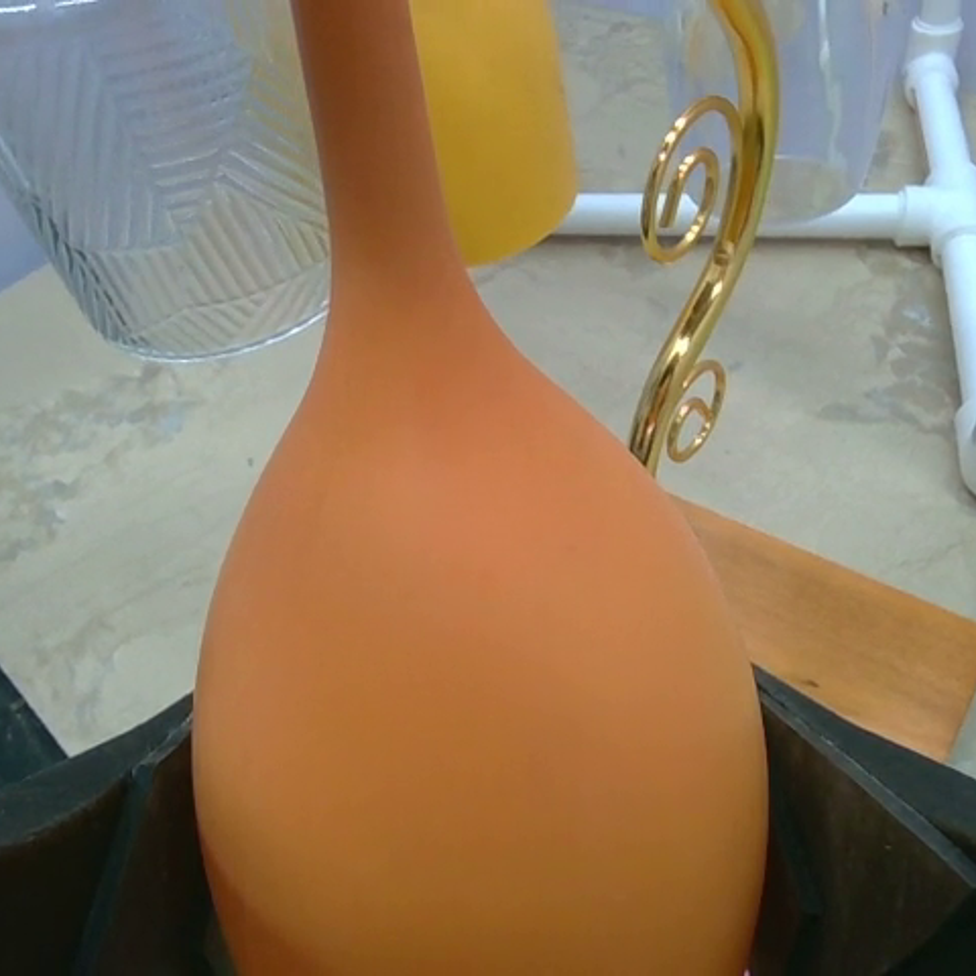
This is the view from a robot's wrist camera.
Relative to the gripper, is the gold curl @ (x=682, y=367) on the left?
Nope.
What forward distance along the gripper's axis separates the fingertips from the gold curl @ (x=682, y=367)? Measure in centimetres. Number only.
10.5
